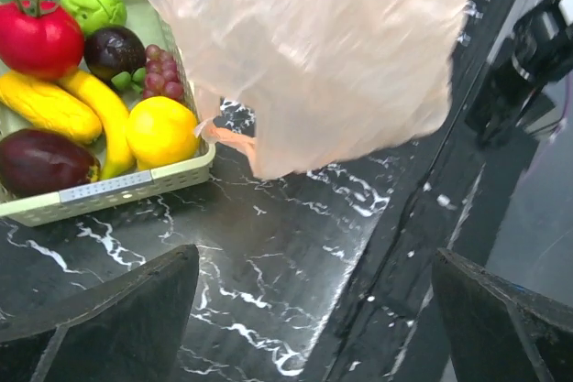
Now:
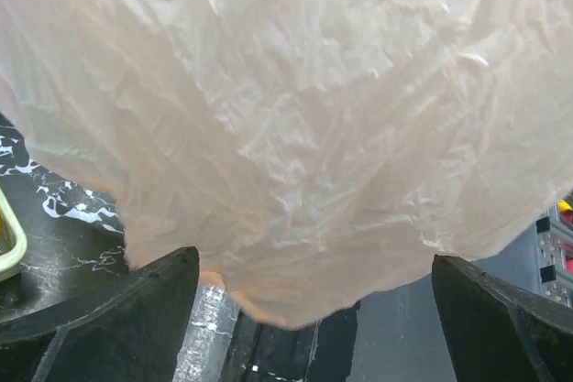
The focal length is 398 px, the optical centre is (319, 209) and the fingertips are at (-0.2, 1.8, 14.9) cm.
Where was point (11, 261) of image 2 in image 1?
[203, 162]
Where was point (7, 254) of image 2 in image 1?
[201, 157]
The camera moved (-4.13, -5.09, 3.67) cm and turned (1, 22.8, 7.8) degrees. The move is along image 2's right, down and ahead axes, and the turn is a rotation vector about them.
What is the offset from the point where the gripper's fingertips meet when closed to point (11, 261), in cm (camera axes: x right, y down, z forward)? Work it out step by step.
Match in image 1: (203, 162)
Lens distortion: small
Without the rotation = (203, 162) rotated by (-1, -22.8, -7.8) degrees = (-10, 191)
Disparity in y = 191 − 261 = -70 px
Pixels from centre = 191 − 209 = -18 px
Depth = (focal length × move down − pixels from centre × move ahead) / disparity = (398 × (-5.09) − (-18) × 3.67) / (-70) = (-2025.82 − (-66.06)) / (-70) = -1959.76 / (-70) = 28.0 cm
Right of the camera ≈ -22.0 cm
Down from the camera ≈ 3.7 cm
From the fingertips = (right, down, depth) − fingertips = (-22.0, 3.7, 28.0) − (-0.2, 1.8, 14.9) = (-21.8, 1.9, 13.1) cm
Would closing now pinch that exact spot? no
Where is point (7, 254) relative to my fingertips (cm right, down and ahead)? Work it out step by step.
Match in image 1: (201, 157)
Lens distortion: small
Without the rotation = (201, 157) rotated by (-1, -22.8, -7.8) degrees = (-14, 185)
Disparity in y = 185 − 254 = -69 px
Pixels from centre = 185 − 209 = -24 px
Depth = (focal length × move down − pixels from centre × move ahead) / disparity = (398 × (-5.09) − (-24) × 3.67) / (-69) = (-2025.82 − (-88.08)) / (-69) = -1937.74 / (-69) = 28.1 cm
Right of the camera ≈ -22.4 cm
Down from the camera ≈ 3.2 cm
From the fingertips = (right, down, depth) − fingertips = (-22.4, 3.2, 28.1) − (-0.2, 1.8, 14.9) = (-22.2, 1.4, 13.2) cm
Would closing now pinch that exact spot? no
